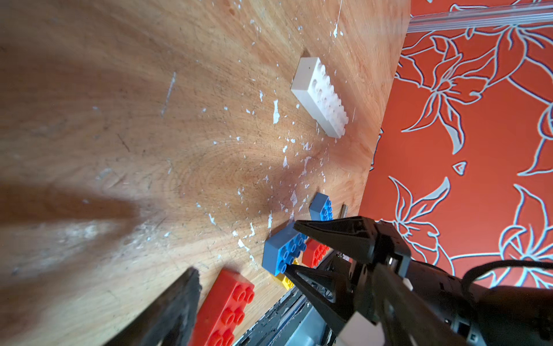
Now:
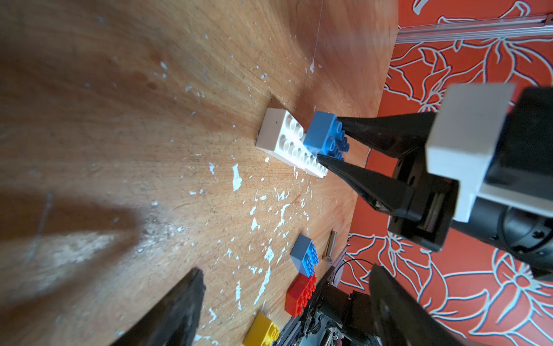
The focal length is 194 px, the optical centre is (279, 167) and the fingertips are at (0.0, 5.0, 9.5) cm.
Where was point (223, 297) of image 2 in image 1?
[260, 218]
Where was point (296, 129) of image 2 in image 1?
[325, 76]
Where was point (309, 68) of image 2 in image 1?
[333, 32]
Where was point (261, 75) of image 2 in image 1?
[298, 27]
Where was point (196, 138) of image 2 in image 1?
[253, 65]
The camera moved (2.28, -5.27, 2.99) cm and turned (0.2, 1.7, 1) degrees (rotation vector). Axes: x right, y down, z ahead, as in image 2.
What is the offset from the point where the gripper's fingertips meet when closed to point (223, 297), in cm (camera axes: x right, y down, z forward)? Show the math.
In image 1: (260, 218)
Lens distortion: small
Corrected for the turn = (260, 218) rotated by (-0.2, -1.7, -1) degrees = (255, 219)
Shift in y = 219 - 297 = -78 px
Pixels from centre = 219 - 167 = 52 px
Depth = (focal length × move down - pixels from centre × move ahead) / shift = (194 × (-5.27) - 52 × 2.99) / (-78) = (-1022.38 - 155.48) / (-78) = -1177.86 / (-78) = 15.1 cm
Right of the camera ≈ -4.4 cm
Down from the camera ≈ 9.5 cm
Offset = (right, down, depth) - fingertips = (-4.4, 9.5, 15.1) - (0.0, 5.0, 9.5) = (-4.4, 4.5, 5.6) cm
Between the fingers? no
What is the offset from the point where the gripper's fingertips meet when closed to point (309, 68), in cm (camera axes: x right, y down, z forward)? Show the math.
In image 1: (333, 32)
Lens distortion: small, but non-square pixels can throw off triangulation
Depth ≈ 20.0 cm
Right of the camera ≈ 3.1 cm
Down from the camera ≈ -9.6 cm
Offset = (right, down, depth) - fingertips = (3.1, -9.6, 20.0) - (0.0, 5.0, 9.5) = (3.1, -14.6, 10.5) cm
Between the fingers? no
